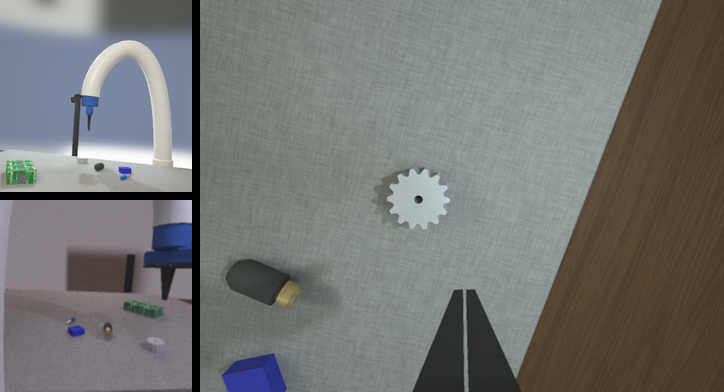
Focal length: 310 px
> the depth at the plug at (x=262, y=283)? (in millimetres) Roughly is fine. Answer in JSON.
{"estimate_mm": 230}
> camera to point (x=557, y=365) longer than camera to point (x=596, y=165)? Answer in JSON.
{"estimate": true}
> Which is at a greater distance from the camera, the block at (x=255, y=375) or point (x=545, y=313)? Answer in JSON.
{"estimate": "point (x=545, y=313)"}
